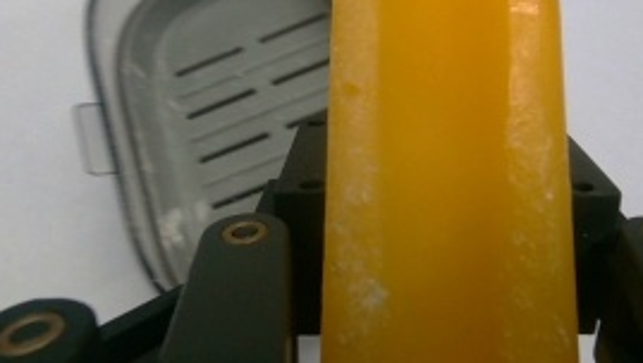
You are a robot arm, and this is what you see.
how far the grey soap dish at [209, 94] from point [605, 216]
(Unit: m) approx. 0.139 m
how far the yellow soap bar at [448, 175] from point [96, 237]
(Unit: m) approx. 0.163 m
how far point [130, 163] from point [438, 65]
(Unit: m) approx. 0.118 m
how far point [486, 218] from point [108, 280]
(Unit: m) approx. 0.162 m
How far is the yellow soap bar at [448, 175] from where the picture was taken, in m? approx. 0.070 m
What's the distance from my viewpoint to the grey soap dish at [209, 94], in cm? approx. 18.3 cm
